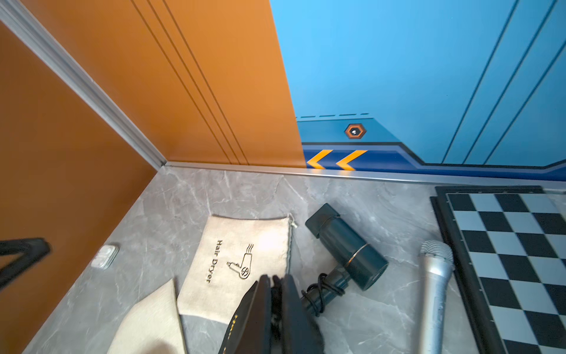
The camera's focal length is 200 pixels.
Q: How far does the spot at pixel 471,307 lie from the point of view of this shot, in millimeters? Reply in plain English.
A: The depth is 301 mm.
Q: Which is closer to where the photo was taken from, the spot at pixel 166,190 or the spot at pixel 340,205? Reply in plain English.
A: Going with the spot at pixel 340,205.
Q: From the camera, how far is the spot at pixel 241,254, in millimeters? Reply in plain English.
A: That's 467 mm.
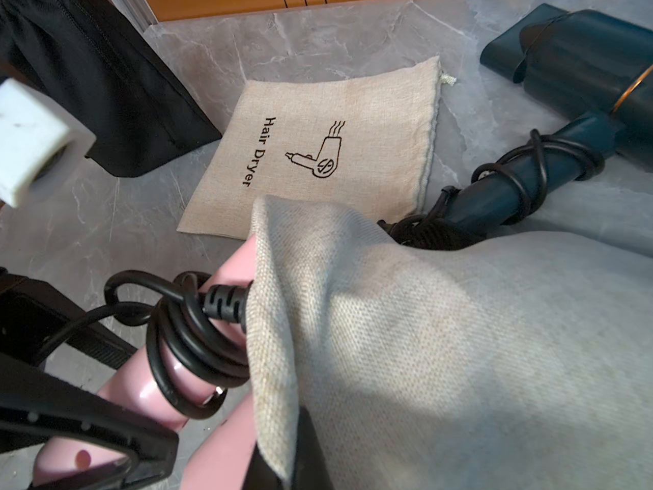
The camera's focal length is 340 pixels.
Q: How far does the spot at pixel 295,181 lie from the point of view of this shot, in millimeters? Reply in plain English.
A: The depth is 351 mm.
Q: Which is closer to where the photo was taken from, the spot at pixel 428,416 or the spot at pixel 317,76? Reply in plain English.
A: Going with the spot at pixel 428,416.
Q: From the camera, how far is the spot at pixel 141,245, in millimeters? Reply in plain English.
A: That's 365 mm.
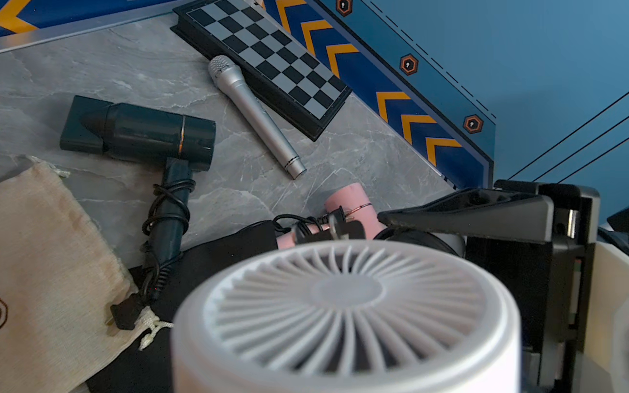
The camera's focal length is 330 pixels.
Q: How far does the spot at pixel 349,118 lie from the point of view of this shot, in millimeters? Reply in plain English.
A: The depth is 692 mm.
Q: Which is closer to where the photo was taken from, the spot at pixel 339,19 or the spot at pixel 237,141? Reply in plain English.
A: Going with the spot at pixel 237,141.
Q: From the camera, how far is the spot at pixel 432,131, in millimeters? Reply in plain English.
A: That's 766 mm.
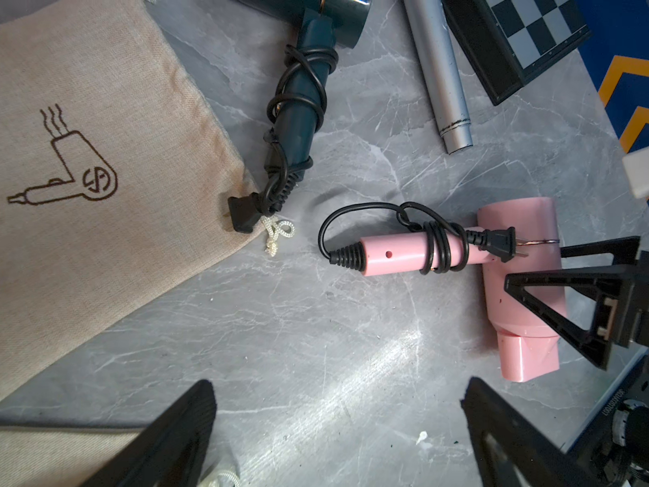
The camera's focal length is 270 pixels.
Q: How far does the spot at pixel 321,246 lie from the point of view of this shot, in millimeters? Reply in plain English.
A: The depth is 234 mm.
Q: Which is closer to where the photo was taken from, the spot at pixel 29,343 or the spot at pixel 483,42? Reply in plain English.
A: Going with the spot at pixel 29,343.
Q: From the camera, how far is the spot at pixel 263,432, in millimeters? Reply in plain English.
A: That's 225 mm.
